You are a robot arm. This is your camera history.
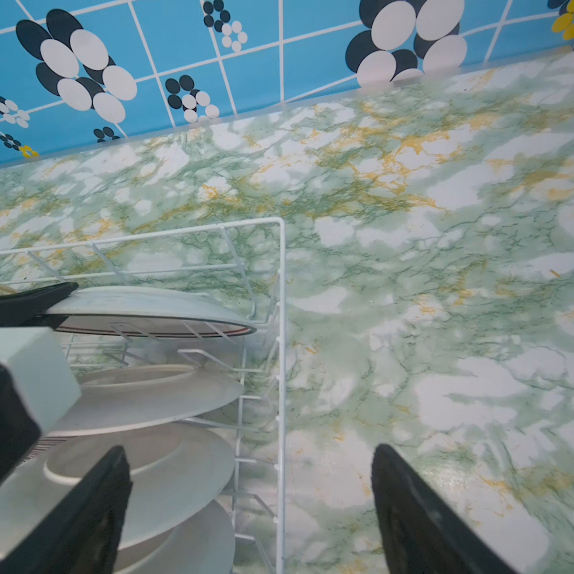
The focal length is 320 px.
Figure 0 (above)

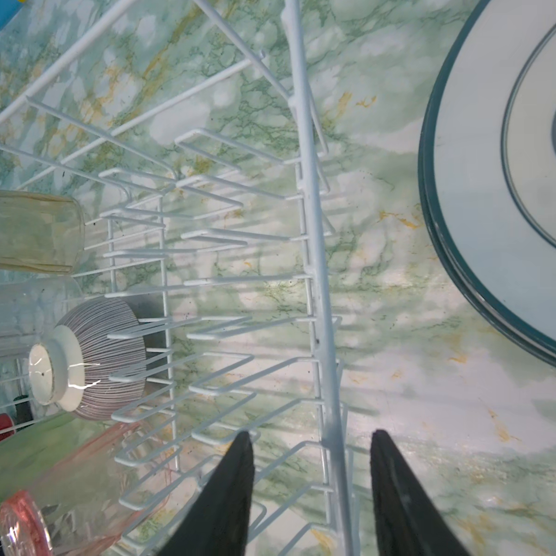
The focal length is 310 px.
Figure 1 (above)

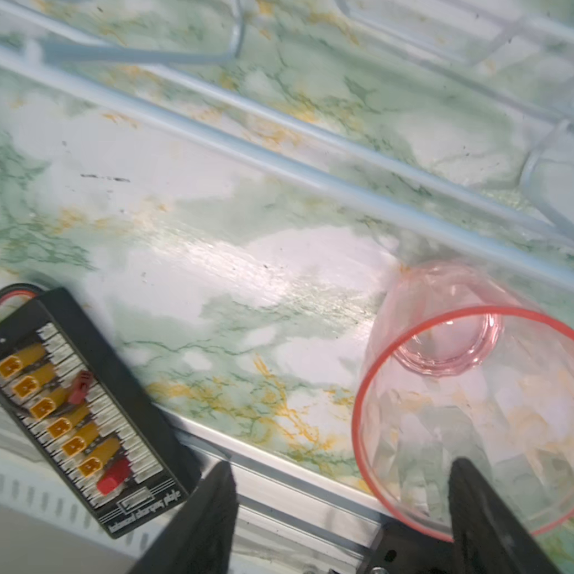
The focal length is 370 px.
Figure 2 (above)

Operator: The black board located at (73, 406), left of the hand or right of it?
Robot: left
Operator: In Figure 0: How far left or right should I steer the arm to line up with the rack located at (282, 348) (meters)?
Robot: right: 0.026
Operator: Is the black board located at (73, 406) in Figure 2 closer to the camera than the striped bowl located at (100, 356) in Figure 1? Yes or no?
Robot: yes
